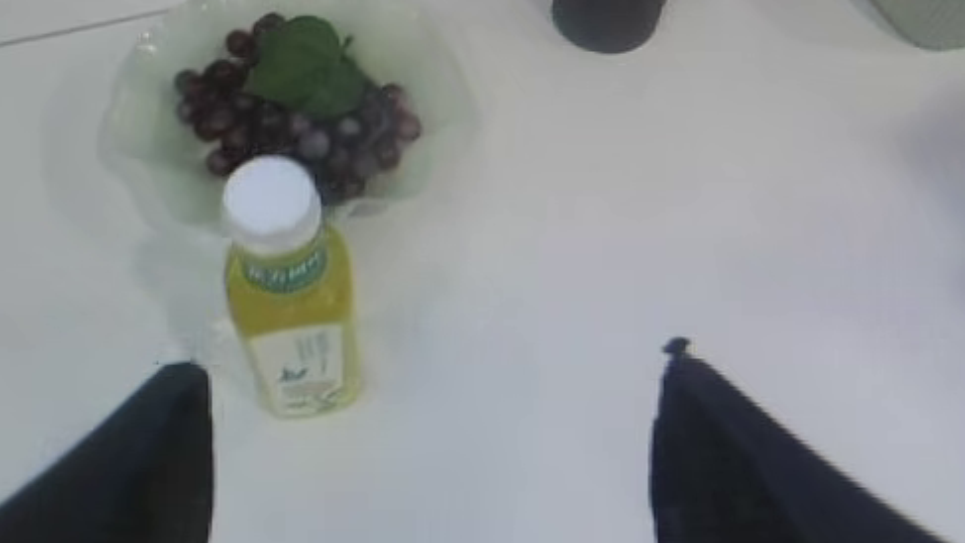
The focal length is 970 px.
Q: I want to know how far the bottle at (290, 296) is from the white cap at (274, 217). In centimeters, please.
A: 5.8
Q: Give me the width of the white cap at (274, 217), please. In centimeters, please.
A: 4.0
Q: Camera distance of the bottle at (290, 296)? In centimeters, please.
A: 44.8
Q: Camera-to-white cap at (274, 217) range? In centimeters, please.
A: 40.4
